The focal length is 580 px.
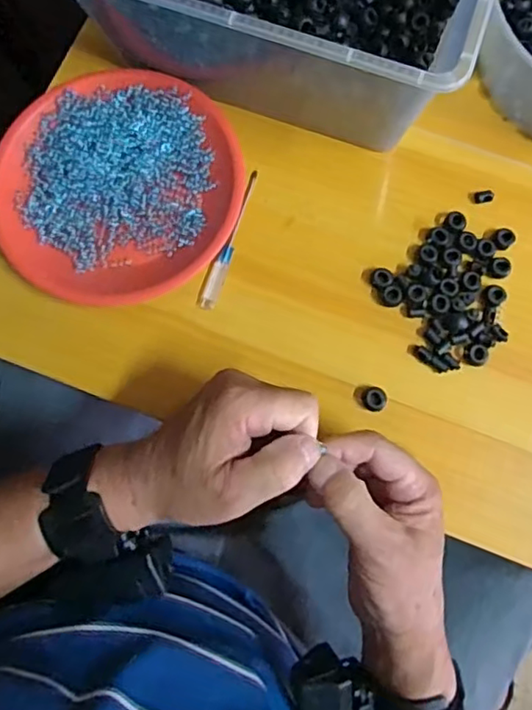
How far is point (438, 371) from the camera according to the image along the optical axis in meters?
0.439

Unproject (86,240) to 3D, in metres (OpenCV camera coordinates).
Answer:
(-0.143, -0.095, 0.459)

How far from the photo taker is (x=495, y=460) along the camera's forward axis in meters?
0.437

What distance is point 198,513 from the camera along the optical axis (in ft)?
1.124

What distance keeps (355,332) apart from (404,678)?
220 mm

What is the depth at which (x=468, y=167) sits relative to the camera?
1.516 ft

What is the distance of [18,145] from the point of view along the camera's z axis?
0.456m

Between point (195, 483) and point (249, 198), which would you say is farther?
point (249, 198)

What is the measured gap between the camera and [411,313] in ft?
1.455

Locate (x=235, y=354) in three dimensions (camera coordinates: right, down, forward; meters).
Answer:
(-0.023, -0.005, 0.456)

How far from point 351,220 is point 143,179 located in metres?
0.174

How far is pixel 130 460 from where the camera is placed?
361 mm

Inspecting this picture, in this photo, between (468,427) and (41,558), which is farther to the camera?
(468,427)

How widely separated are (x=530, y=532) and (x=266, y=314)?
0.823 feet

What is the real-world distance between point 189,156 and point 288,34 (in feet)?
0.504

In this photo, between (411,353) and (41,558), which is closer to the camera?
(41,558)

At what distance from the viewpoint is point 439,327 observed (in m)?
0.441

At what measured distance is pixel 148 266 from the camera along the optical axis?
0.454 m

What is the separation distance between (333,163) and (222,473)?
275 millimetres

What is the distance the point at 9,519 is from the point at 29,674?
0.252 ft

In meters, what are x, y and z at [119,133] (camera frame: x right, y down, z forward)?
(-0.119, -0.183, 0.452)
